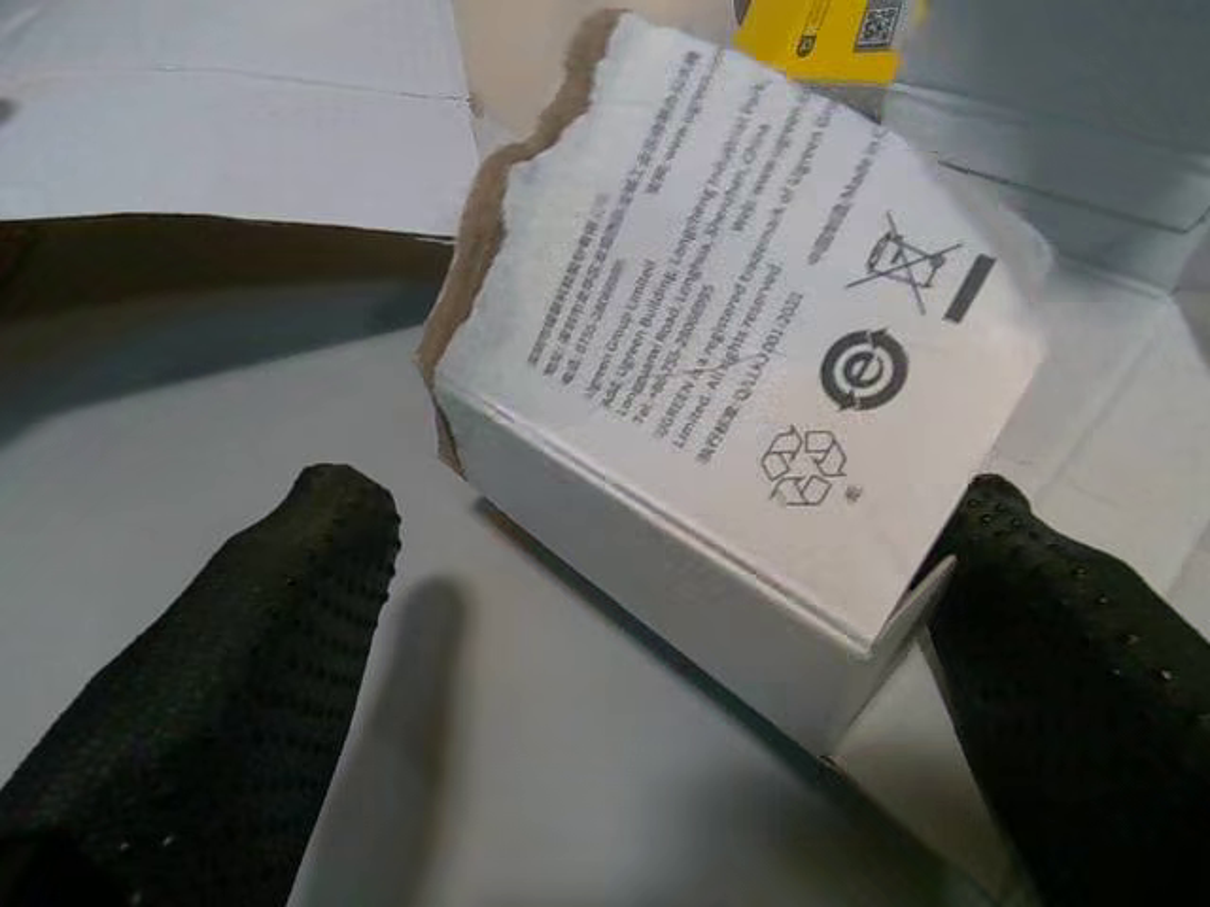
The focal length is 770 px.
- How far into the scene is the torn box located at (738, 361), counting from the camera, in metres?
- Roughly 0.077 m from the viewpoint.
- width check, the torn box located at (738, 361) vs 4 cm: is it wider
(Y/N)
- Y
